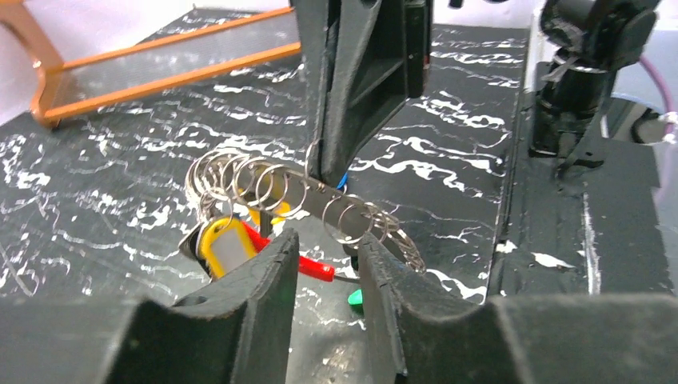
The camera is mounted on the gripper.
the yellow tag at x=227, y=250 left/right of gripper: Left
